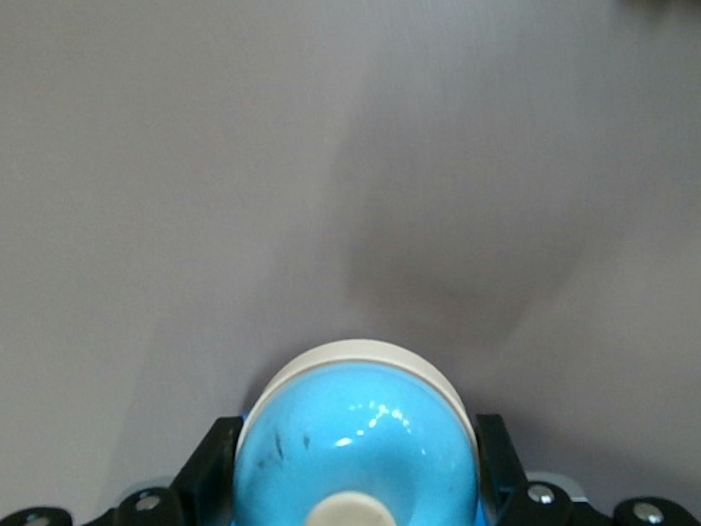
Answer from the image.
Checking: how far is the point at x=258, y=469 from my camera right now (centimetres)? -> 12.3 centimetres
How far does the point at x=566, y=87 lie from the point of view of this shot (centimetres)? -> 19.2 centimetres
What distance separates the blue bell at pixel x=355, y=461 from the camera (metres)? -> 0.116 metres
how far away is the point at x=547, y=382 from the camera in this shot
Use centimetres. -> 21.5 centimetres
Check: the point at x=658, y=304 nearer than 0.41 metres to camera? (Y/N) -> Y
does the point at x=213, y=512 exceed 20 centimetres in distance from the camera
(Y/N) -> N
